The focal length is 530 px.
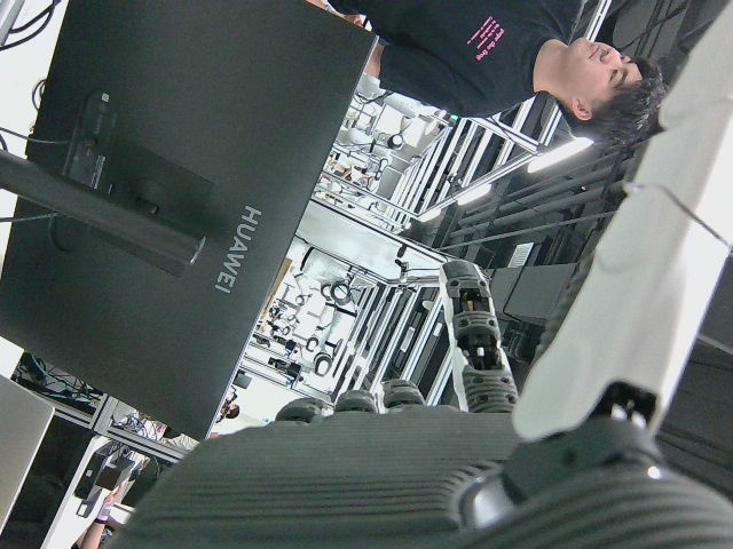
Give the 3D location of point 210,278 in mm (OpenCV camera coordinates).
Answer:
(-180, 0, 605)

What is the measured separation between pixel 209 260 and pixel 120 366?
188 mm

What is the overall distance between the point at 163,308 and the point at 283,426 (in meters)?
0.576

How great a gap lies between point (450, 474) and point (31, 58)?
2.513ft

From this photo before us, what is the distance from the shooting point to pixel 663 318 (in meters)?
0.070

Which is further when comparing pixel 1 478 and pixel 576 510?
pixel 1 478

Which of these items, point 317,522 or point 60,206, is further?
point 60,206

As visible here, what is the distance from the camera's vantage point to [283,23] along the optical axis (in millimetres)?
526

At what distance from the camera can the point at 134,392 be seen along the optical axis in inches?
26.05

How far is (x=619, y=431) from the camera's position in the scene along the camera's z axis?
0.216ft

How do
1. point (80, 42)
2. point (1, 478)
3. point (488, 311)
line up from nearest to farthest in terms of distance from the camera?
point (488, 311), point (80, 42), point (1, 478)

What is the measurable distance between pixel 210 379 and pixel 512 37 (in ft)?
4.042

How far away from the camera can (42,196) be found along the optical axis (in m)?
0.505

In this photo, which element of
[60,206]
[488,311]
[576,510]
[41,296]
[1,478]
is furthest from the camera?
[1,478]

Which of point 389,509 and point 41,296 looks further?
point 41,296

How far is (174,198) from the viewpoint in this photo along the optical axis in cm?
58.7

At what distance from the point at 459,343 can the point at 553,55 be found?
4.590 ft

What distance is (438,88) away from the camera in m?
1.481

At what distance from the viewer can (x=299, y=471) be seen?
0.079 meters

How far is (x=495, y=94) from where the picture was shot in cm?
149.4

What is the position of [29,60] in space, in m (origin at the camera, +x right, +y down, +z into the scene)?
(-0.411, -0.265, 0.640)

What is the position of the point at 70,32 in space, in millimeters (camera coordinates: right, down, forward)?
(-317, -263, 563)

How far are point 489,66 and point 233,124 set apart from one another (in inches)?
42.85
